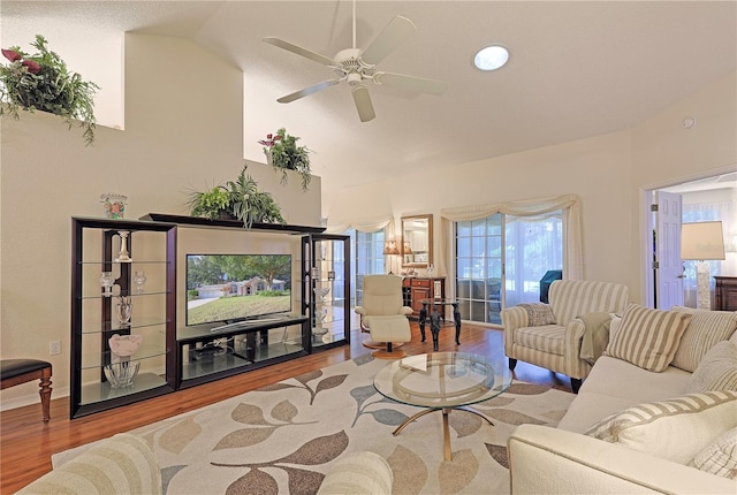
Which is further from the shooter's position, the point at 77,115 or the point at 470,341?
the point at 470,341

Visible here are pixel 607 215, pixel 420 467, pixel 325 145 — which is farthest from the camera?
pixel 325 145

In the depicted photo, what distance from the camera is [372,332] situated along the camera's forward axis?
4.28 meters

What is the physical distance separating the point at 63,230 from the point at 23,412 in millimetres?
1483

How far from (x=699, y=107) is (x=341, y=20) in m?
3.86

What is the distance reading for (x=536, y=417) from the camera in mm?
2553

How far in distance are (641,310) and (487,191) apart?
12.0 feet

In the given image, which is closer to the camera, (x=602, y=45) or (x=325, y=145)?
(x=602, y=45)

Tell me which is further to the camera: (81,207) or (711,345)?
(81,207)

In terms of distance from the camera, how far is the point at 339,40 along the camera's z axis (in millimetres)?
3744

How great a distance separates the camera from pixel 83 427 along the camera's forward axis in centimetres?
254

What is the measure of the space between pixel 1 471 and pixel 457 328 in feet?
14.3

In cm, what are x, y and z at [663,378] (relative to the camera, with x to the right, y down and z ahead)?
(181, 80, 218)

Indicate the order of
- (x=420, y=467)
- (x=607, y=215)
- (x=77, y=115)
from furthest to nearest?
(x=607, y=215) > (x=77, y=115) > (x=420, y=467)

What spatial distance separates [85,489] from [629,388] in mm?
2517

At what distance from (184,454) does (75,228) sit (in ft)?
6.33

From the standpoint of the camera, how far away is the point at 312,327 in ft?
15.6

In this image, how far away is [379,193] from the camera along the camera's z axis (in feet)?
24.9

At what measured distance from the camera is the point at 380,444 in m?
2.22

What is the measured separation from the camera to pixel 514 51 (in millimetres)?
3596

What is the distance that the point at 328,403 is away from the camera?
2.87 metres

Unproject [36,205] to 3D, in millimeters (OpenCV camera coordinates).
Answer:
(-2807, -355, 3014)

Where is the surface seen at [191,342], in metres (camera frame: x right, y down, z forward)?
(-1.67, 0.90, 3.38)
